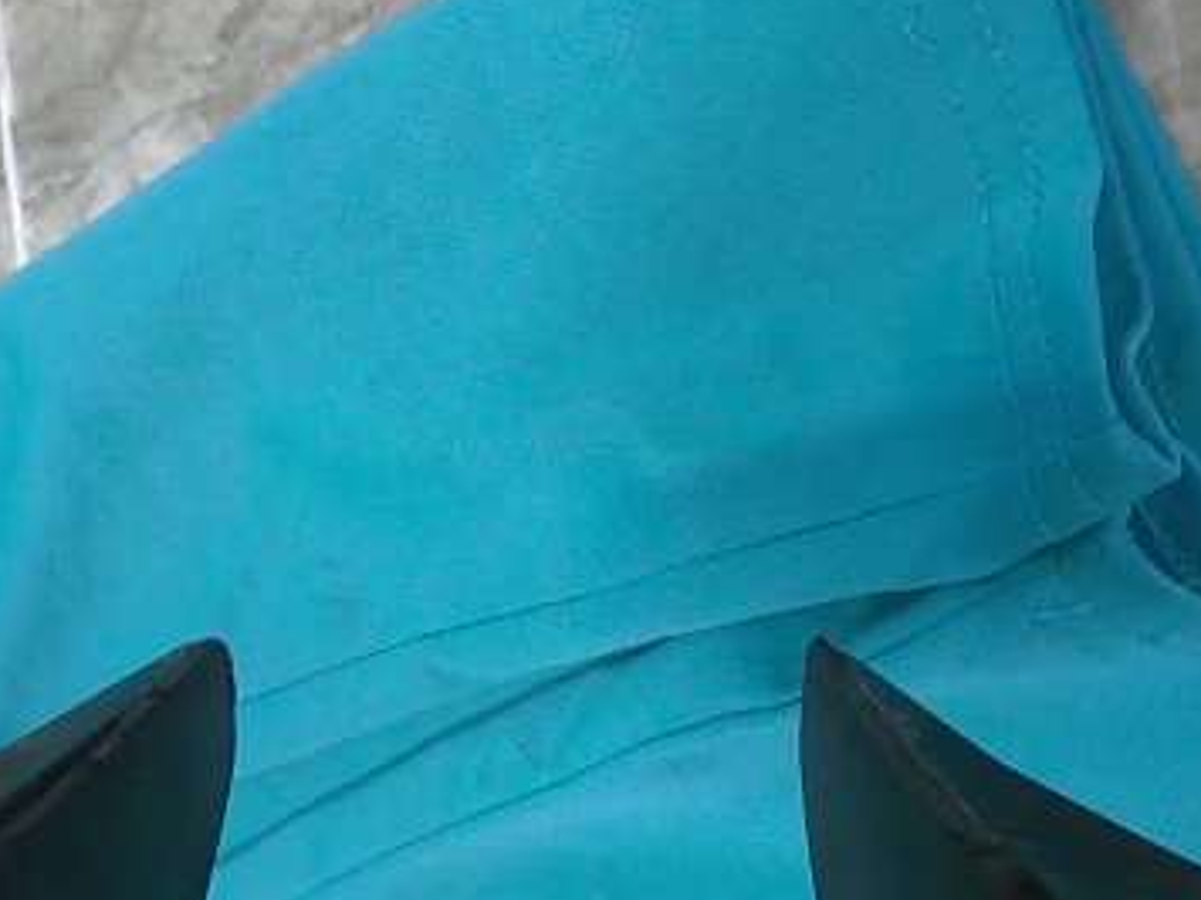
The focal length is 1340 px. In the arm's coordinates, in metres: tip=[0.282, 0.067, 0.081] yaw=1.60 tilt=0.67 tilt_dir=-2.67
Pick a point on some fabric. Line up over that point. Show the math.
Fabric: pixel (739, 285)
Where the gripper would land: (666, 522)
Offset right in the picture ≈ 0.010 m
Offset up in the picture ≈ 0.037 m
Picture right, in the arm's axes = (cos(yaw), sin(yaw)) = (cos(1.60), sin(1.60)) = (-0.029, 1.000)
Picture up, in the arm's axes = (-sin(yaw), cos(yaw)) = (-1.000, -0.029)
Move = offset right * picture right + offset up * picture up = 0.010 * (-0.029, 1.000) + 0.037 * (-1.000, -0.029) = (-0.037, 0.009) m
Goal = tip + move = (0.282, 0.067) + (-0.037, 0.009) = (0.245, 0.076) m
Distance to move = sqrt((-0.037)^2 + 0.009^2) = 0.038 m
Lined up before the move (within 0.02 m)? 0.038 >= 0.02, so no
